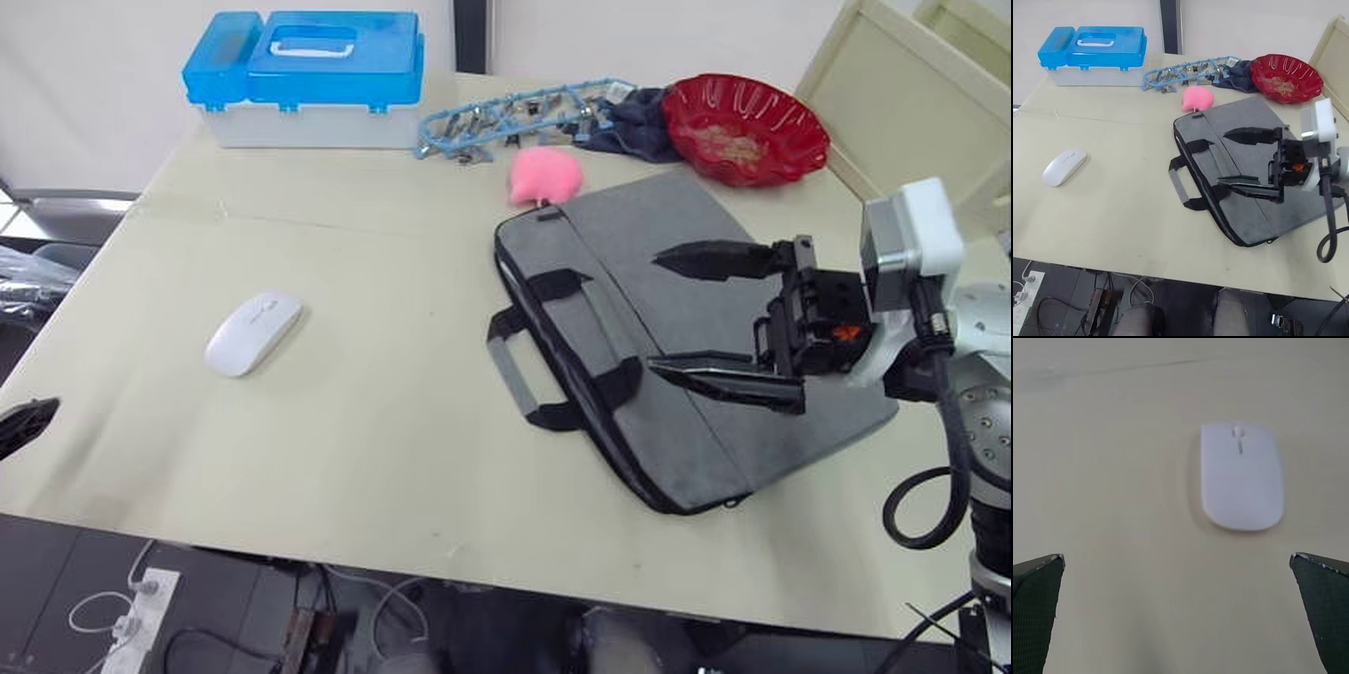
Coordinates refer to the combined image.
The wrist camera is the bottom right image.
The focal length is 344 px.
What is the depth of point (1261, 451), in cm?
26.6
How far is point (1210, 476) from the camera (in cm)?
25.8
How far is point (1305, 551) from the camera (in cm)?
20.6
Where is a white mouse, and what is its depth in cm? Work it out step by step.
Pixel: (1242, 473)
Endpoints: (1201, 476), (1284, 476)
Size in pixels = 1284 − 1201 = 83 px
Physical size ≈ 5.9 cm
Depth = focal length × physical size ÷ size in pixels = 344 × 5.9 ÷ 83 = 24.5 cm
